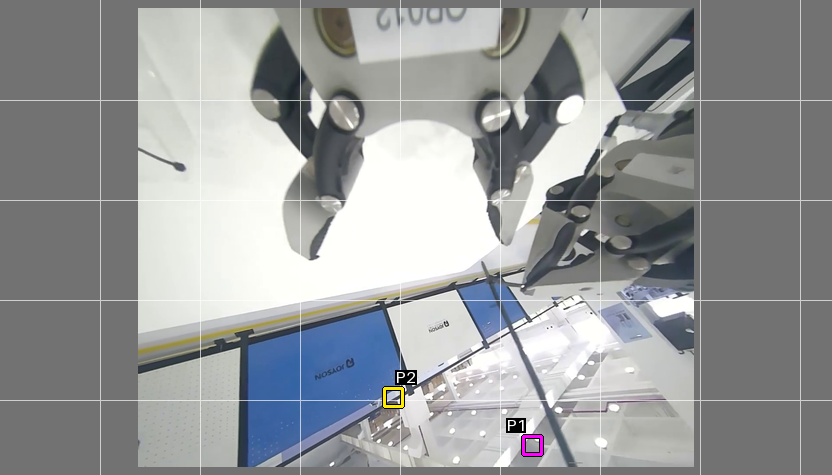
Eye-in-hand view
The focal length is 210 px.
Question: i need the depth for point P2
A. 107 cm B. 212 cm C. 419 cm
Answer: B

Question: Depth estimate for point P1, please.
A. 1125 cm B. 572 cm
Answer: B

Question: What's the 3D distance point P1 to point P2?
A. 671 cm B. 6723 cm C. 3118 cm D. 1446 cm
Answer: A

